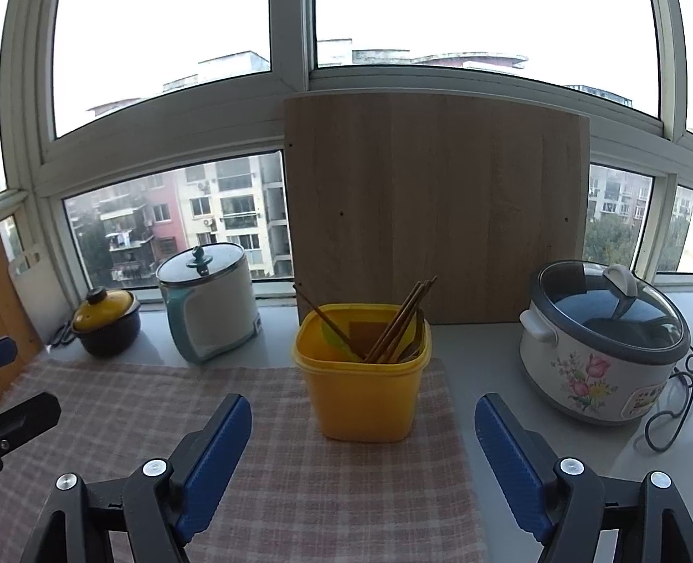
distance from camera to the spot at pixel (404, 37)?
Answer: 52.8cm
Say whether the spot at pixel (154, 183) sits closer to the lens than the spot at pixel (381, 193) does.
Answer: No
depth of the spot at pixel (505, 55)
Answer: 52.6cm
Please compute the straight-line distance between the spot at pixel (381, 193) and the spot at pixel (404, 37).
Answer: 33.2cm
